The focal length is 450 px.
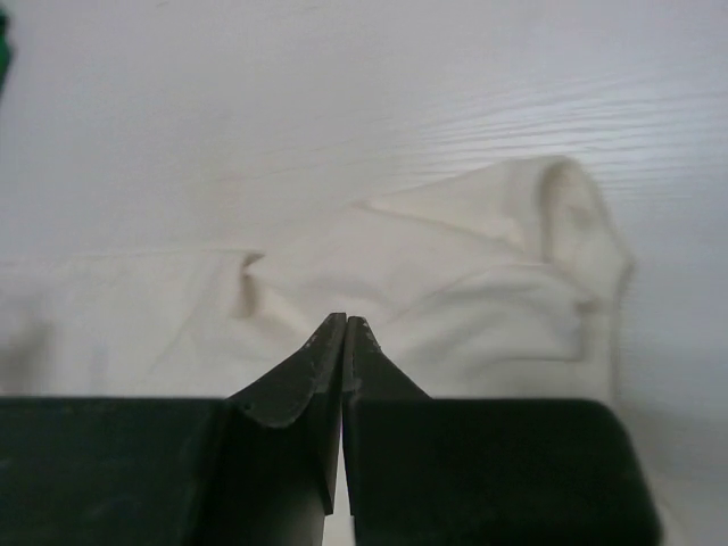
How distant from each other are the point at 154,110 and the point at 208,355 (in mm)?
212

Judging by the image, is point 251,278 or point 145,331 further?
point 145,331

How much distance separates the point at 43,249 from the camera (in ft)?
1.567

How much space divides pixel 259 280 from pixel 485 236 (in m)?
0.163

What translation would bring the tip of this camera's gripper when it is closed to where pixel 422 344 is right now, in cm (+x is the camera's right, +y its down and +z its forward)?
(4.0, 2.0, 10.6)

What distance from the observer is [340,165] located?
283 millimetres

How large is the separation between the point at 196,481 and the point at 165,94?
40.5 centimetres

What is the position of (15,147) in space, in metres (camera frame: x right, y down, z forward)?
(-0.398, -0.151, 0.502)

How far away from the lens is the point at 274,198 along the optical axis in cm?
31.1

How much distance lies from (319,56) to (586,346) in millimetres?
236

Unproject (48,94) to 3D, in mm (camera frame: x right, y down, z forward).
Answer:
(-331, -194, 461)

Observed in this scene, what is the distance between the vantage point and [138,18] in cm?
38.2

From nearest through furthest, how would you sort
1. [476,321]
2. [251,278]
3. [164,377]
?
[476,321] → [251,278] → [164,377]

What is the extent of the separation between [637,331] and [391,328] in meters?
0.126

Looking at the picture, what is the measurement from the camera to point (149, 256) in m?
0.384

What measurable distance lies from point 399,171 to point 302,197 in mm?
73

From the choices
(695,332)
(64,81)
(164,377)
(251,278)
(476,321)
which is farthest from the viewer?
(64,81)

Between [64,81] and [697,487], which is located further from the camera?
[64,81]

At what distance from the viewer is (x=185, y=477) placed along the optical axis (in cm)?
3.1

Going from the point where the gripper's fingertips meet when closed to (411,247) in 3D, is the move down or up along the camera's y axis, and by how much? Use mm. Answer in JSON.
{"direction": "up", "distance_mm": 35}

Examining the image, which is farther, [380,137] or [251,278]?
[251,278]

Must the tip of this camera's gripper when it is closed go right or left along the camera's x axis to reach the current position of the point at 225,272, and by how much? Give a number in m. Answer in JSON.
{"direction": "left", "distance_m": 0.098}

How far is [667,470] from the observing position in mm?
198

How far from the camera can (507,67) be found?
229 millimetres

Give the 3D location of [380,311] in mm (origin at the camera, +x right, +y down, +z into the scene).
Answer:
(10, 19, 269)

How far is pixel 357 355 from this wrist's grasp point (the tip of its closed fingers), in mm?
44

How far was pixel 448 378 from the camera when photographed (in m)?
0.249
